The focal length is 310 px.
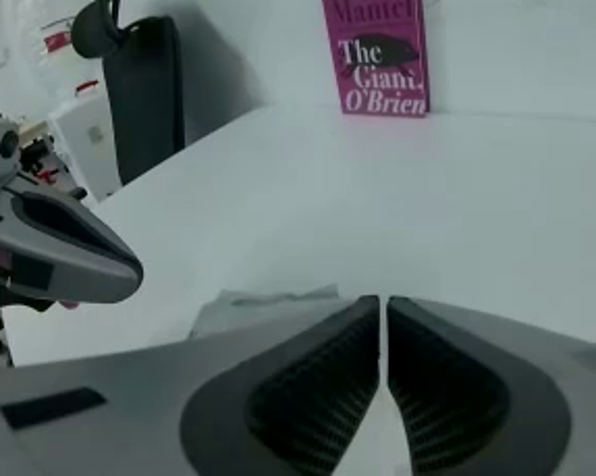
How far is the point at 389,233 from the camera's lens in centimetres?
29.4

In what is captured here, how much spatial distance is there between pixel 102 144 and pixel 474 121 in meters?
1.358

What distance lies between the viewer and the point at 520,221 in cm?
24.6

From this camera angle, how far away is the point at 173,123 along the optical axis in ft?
2.230

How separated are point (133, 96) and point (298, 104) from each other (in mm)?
467

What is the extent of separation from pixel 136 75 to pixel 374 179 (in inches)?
27.79

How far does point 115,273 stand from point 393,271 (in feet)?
0.660

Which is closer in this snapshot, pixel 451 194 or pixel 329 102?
pixel 451 194

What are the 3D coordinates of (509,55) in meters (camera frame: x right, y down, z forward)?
(0.287, -0.244, 0.315)

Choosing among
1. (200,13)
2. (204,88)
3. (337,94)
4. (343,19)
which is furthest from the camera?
(204,88)

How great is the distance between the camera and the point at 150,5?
74.2 centimetres

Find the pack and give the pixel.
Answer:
(260, 304)

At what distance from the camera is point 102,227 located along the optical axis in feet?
0.717

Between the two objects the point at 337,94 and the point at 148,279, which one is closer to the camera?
the point at 148,279

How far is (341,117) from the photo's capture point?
1.746 feet

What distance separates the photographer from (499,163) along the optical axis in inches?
12.24

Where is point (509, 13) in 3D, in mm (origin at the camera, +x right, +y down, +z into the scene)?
(270, -288, 277)

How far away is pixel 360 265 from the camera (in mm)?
278
